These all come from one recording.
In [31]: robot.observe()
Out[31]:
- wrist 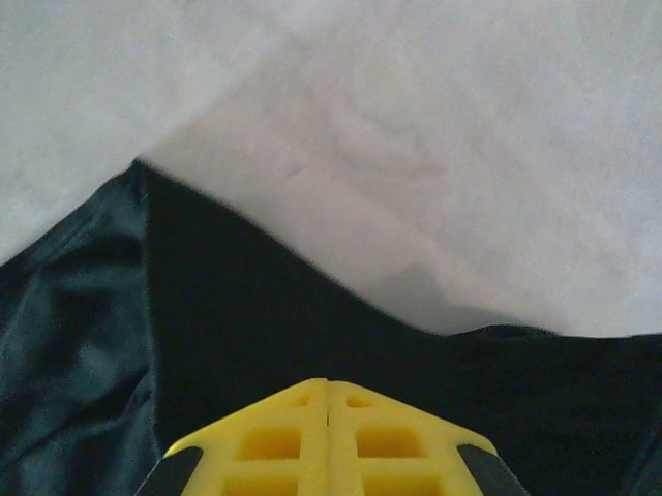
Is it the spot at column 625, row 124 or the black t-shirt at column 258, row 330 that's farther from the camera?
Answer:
the spot at column 625, row 124
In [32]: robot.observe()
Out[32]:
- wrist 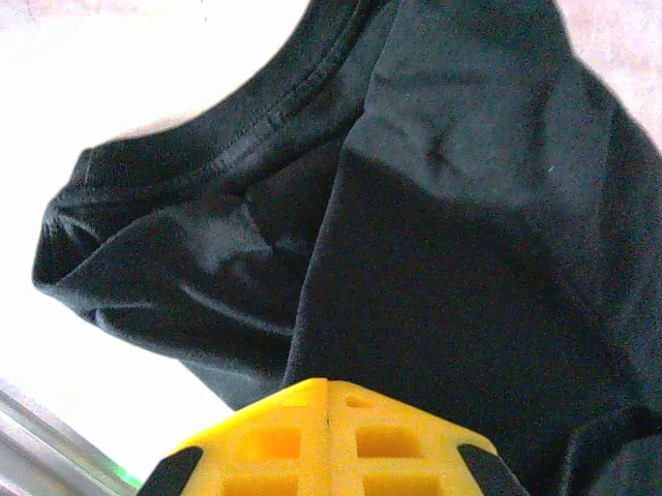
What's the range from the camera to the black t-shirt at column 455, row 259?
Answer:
roughly 18.5 centimeters
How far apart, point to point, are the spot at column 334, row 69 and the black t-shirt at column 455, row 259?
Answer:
roughly 10.1 centimeters
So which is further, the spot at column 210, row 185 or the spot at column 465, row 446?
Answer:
the spot at column 210, row 185
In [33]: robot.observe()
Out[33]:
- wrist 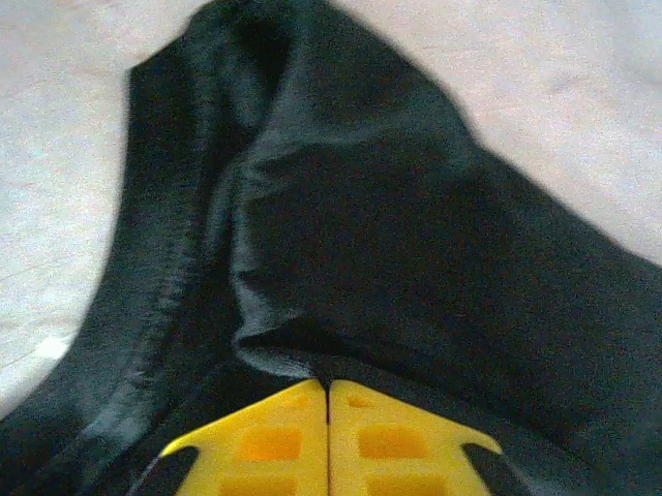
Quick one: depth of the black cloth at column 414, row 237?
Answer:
roughly 13.5 centimeters
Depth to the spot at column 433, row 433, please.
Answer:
roughly 6.6 centimeters
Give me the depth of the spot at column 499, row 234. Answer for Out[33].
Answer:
roughly 14.0 centimeters
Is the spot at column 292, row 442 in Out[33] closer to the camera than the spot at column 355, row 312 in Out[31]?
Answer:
yep
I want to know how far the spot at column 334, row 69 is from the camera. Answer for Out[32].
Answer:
roughly 17.9 centimeters
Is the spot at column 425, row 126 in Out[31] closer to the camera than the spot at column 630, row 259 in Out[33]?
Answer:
nope
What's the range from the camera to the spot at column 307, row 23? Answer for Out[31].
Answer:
roughly 21.5 centimeters
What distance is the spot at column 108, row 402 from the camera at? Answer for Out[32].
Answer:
roughly 18.7 centimeters
